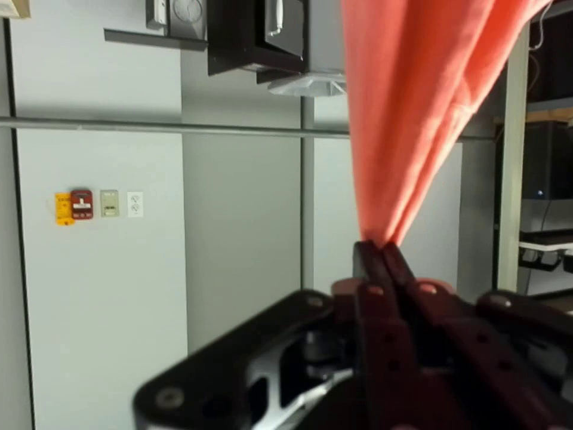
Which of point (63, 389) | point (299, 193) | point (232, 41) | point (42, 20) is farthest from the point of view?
point (299, 193)

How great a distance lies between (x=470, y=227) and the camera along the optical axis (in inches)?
125.43

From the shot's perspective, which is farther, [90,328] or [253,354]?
[90,328]

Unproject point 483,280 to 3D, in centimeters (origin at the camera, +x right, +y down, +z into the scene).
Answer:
(151.6, 50.9, 336.1)

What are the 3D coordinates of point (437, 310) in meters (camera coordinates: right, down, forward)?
(0.040, 0.025, 0.115)

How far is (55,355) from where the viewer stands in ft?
6.690

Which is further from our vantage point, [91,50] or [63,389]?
[63,389]

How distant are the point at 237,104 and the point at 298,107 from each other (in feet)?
1.254

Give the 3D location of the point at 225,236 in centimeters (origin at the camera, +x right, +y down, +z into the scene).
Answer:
(-33.6, 12.1, 243.6)

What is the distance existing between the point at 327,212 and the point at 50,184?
1490 millimetres

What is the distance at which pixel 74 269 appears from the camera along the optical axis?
2.018 m

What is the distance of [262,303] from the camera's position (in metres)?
2.632

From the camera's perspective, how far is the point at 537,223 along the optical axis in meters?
2.581

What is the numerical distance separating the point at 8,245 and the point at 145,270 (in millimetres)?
588

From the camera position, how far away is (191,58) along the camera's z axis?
2134 millimetres

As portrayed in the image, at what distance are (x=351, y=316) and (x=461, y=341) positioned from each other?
3.3cm

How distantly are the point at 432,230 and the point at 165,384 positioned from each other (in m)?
3.090

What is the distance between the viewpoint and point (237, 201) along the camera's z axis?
2434mm

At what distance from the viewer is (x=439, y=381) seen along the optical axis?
0.092 m

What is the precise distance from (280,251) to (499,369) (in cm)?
256.7

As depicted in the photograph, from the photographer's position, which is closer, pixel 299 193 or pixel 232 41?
pixel 232 41

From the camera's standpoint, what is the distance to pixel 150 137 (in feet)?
6.810

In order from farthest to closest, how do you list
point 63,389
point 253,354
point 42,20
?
point 63,389, point 42,20, point 253,354
